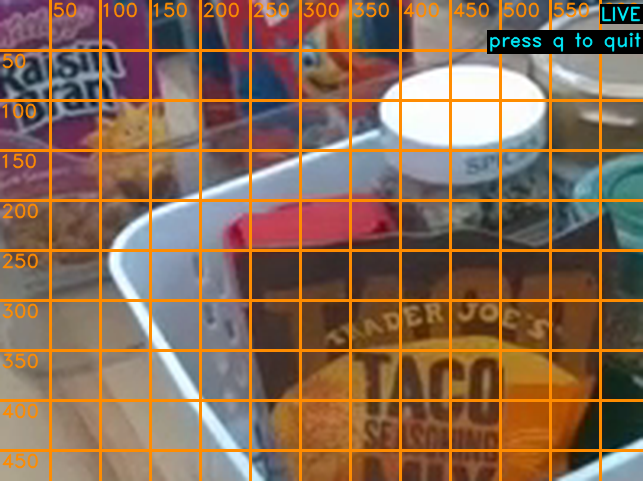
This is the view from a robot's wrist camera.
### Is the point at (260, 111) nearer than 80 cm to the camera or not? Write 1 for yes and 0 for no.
1

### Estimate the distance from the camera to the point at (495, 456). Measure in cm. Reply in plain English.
Seen from the camera, the point at (495, 456) lies at a depth of 24.8 cm.

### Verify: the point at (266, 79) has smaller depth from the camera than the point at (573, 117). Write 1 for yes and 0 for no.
0

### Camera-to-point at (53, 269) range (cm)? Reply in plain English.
The point at (53, 269) appears at a camera distance of 41.0 cm.

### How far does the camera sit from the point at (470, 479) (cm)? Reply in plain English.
The image puts the point at (470, 479) at a depth of 25.0 cm.

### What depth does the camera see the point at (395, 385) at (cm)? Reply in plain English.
The point at (395, 385) lies at roughly 24.6 cm from the camera.

